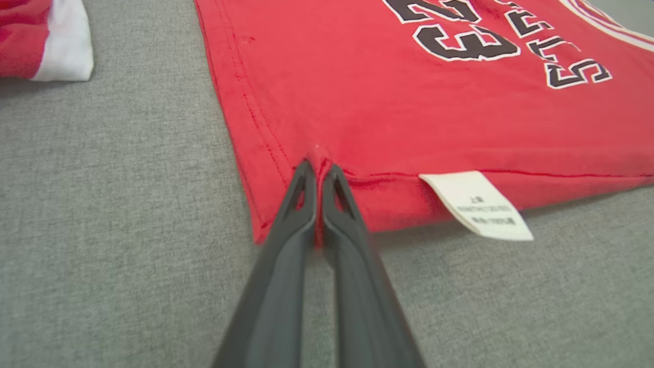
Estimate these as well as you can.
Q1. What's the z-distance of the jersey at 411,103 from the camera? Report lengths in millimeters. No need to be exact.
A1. 180 millimeters

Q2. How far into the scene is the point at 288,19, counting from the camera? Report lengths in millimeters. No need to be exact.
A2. 202 millimeters

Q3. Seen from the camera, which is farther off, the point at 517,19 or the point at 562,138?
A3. the point at 517,19

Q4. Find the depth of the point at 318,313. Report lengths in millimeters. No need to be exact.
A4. 118 millimeters

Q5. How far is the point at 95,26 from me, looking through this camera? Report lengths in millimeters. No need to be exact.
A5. 167 millimeters

